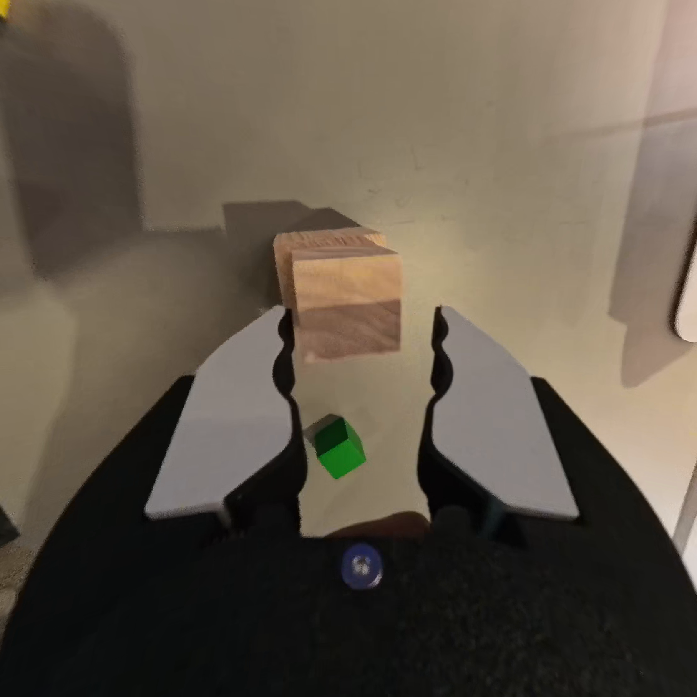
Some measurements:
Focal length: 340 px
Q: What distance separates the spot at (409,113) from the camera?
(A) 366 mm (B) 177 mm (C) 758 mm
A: (B)
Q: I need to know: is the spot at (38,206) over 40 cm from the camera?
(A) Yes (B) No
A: (B)
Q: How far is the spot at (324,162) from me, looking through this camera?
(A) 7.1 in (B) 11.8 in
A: (A)
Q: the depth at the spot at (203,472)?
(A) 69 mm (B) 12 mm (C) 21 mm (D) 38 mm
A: (A)
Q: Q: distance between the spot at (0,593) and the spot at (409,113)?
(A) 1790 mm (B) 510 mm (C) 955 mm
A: (A)
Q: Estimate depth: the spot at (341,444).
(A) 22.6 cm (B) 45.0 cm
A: (A)
